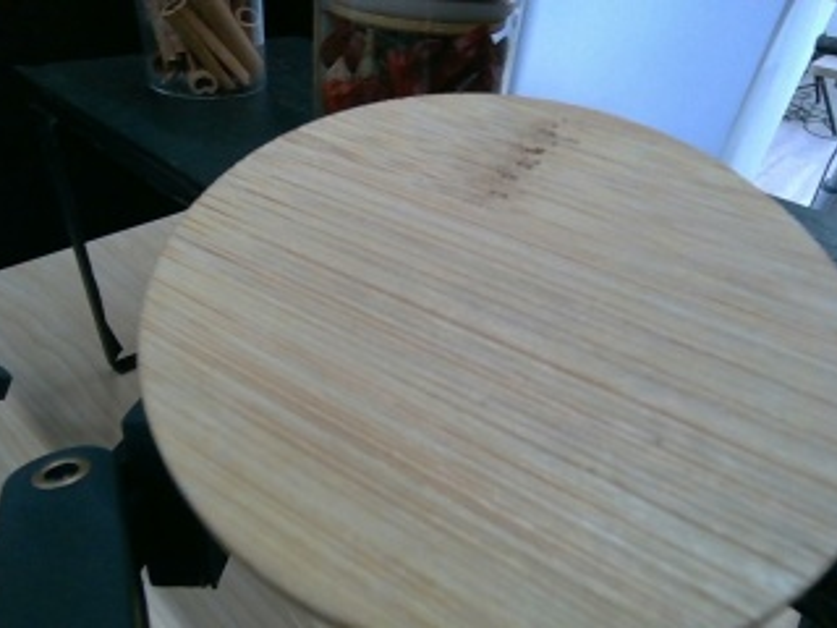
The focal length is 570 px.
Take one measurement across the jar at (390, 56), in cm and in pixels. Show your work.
Actual size ≈ 6.1 cm
Edge pixels: (315, 56), (511, 56)
Size in the image = 511 − 315 = 196 px
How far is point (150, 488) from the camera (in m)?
0.080
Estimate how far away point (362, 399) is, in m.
0.065
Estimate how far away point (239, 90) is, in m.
0.308
